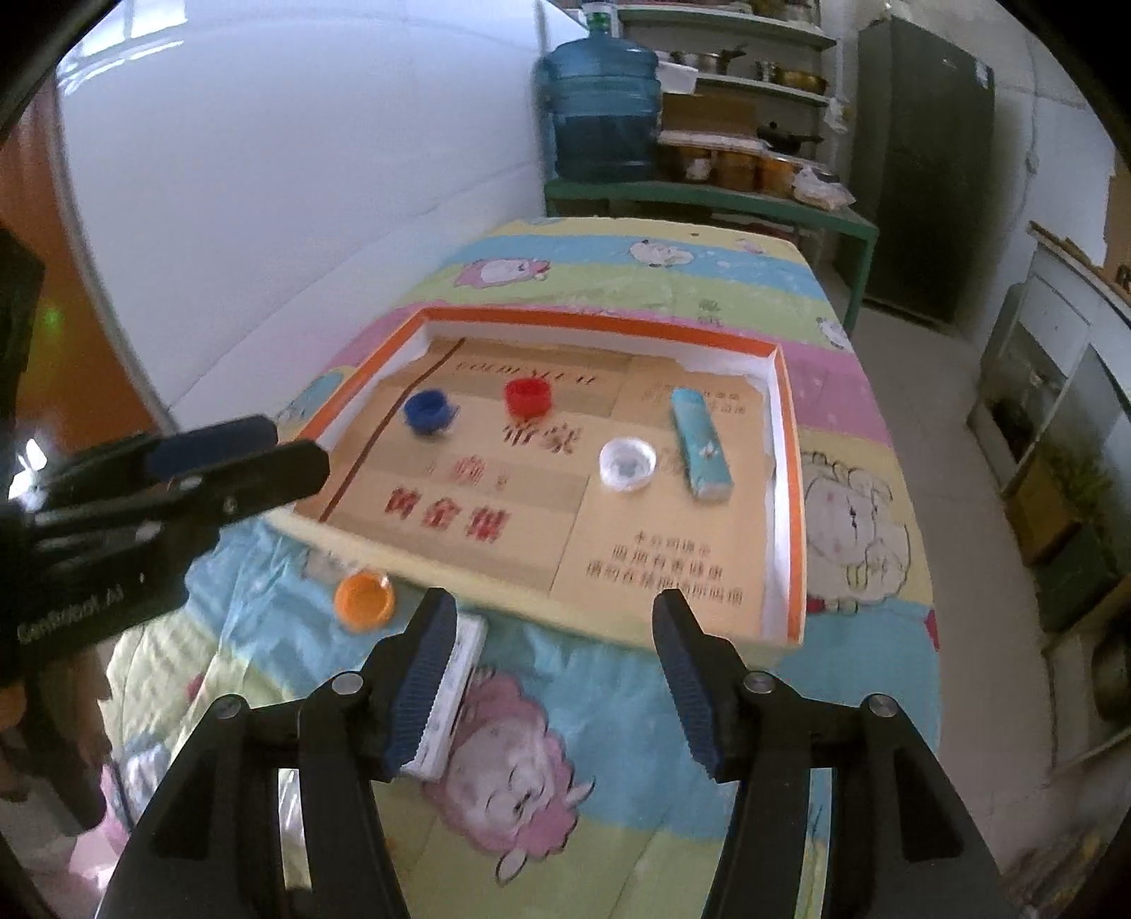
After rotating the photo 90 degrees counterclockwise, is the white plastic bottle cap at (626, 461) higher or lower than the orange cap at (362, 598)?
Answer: higher
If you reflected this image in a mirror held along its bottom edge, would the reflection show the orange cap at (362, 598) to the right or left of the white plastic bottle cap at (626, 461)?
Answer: left
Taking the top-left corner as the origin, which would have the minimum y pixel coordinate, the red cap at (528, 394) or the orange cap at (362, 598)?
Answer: the red cap
